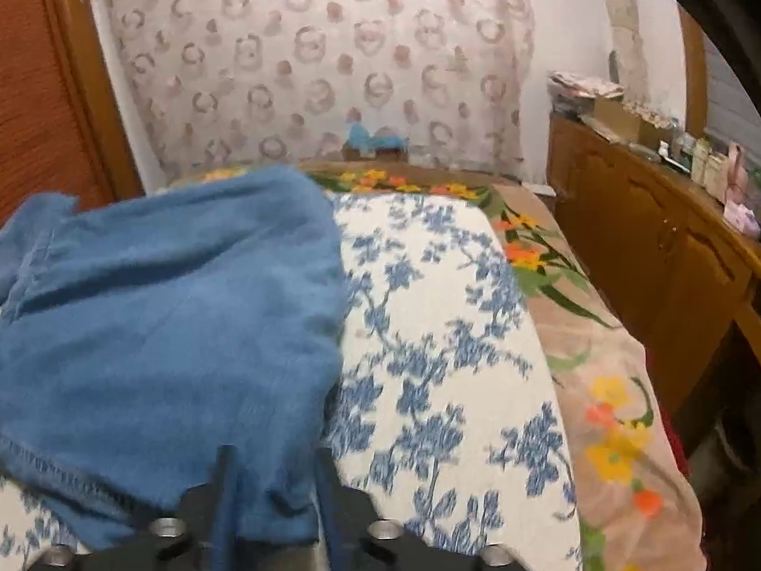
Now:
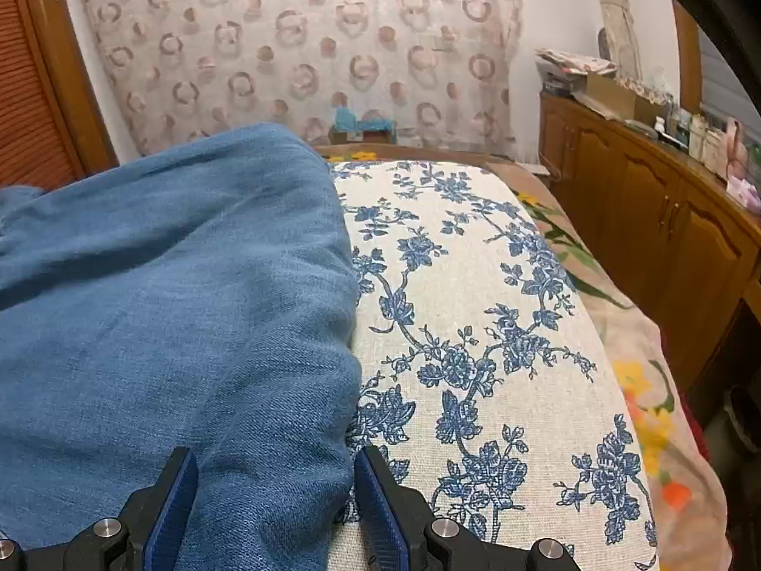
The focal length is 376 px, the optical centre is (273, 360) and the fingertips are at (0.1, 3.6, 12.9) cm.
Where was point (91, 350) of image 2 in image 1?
[145, 341]
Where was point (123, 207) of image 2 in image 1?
[168, 227]
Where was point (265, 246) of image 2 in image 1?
[280, 268]
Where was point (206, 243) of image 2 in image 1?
[234, 262]
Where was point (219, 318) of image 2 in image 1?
[243, 323]
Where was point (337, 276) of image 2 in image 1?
[332, 294]
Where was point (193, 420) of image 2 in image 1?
[222, 403]
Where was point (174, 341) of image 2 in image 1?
[208, 339]
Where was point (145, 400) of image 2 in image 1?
[189, 383]
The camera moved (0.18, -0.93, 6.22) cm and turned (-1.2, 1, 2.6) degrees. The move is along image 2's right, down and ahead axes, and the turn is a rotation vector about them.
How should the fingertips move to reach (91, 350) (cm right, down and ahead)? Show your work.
Same point in image 1: (145, 341)
Lens distortion: too large to triangulate
Depth by eye ≈ 15.6 cm
Right of the camera ≈ -8.2 cm
Down from the camera ≈ -0.5 cm
From the fingertips = (right, down, depth) − fingertips = (-8.2, -0.5, 15.6) − (0.1, 3.6, 12.9) = (-8.3, -4.1, 2.7) cm
Would the fingertips close on that exact spot? no
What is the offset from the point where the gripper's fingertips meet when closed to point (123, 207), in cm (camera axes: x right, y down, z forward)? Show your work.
Same point in image 1: (168, 227)
Lens distortion: too large to triangulate
Depth by eye ≈ 21.1 cm
Right of the camera ≈ -9.6 cm
Down from the camera ≈ -9.7 cm
From the fingertips = (right, down, depth) − fingertips = (-9.6, -9.7, 21.1) − (0.1, 3.6, 12.9) = (-9.7, -13.3, 8.2) cm
Would the fingertips close on that exact spot? no
